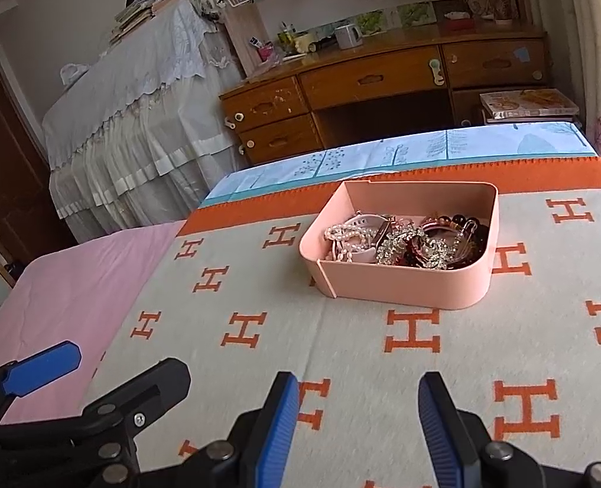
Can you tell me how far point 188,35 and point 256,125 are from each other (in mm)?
532

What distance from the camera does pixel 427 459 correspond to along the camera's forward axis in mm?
194

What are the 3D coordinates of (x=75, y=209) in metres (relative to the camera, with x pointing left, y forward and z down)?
(1.473, 2.017, -0.264)

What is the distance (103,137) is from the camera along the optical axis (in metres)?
1.626

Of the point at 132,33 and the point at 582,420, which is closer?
the point at 582,420

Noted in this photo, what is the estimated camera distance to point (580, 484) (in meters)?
0.049

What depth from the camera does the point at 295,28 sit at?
152.6cm

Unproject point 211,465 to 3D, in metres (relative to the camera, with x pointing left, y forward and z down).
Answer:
(0.023, 0.070, 0.050)

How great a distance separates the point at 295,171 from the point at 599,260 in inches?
19.04

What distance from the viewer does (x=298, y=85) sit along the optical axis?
1.210 metres

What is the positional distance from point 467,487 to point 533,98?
1015 millimetres

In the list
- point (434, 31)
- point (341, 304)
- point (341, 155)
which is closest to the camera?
point (341, 304)

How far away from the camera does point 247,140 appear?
143.3 cm

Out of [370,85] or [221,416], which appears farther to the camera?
[370,85]

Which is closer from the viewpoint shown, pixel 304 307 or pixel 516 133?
pixel 304 307

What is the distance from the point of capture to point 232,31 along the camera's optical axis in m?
1.389

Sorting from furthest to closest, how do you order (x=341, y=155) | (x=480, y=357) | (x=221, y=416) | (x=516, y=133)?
(x=341, y=155) → (x=516, y=133) → (x=221, y=416) → (x=480, y=357)

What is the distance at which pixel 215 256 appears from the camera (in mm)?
500

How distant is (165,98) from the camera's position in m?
1.384

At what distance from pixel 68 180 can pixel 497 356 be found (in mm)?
2369

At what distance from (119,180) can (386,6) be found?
58.00 inches

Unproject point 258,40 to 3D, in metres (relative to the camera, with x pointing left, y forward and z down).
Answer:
(0.225, 1.482, -0.944)

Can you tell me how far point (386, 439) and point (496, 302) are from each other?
14.5cm
